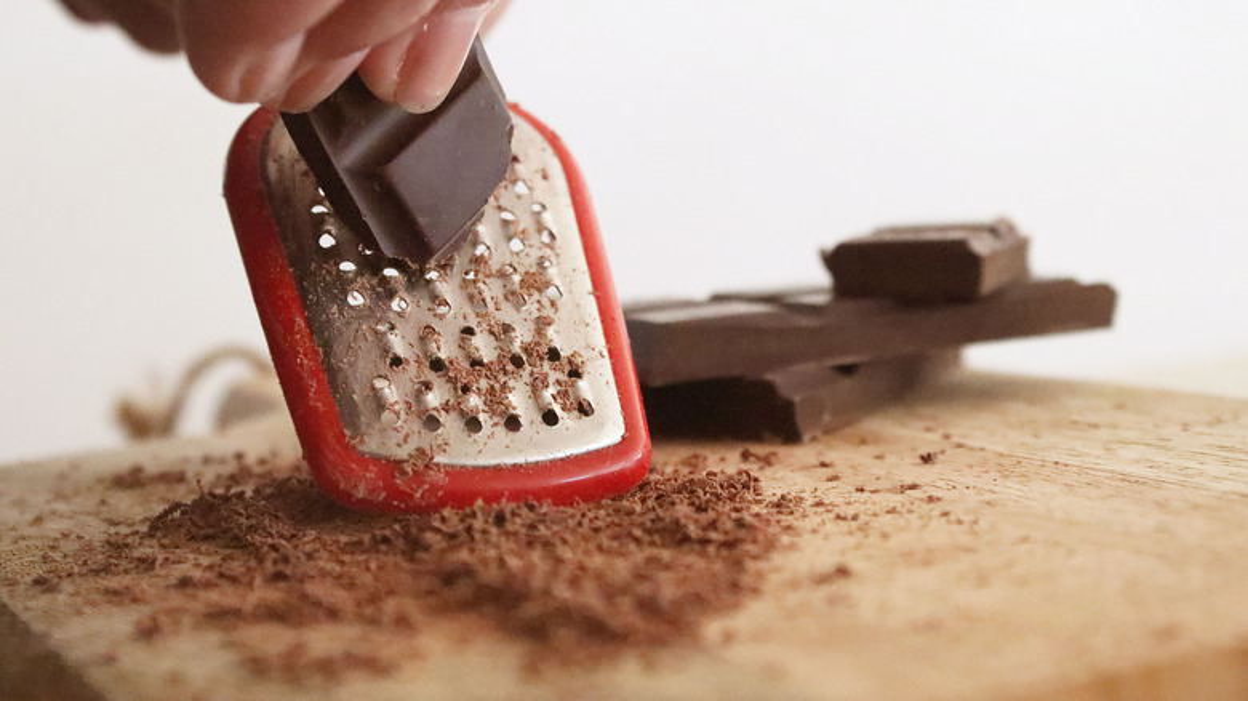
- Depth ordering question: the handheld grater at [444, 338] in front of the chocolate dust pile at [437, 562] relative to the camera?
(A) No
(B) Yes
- A
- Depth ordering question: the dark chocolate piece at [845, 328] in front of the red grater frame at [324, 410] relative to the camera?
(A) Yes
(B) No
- B
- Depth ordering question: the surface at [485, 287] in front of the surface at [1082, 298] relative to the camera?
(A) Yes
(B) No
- A
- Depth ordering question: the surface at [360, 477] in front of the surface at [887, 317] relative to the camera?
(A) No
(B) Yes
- B
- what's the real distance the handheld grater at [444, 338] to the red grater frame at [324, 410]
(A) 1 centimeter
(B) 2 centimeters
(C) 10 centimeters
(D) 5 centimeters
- B
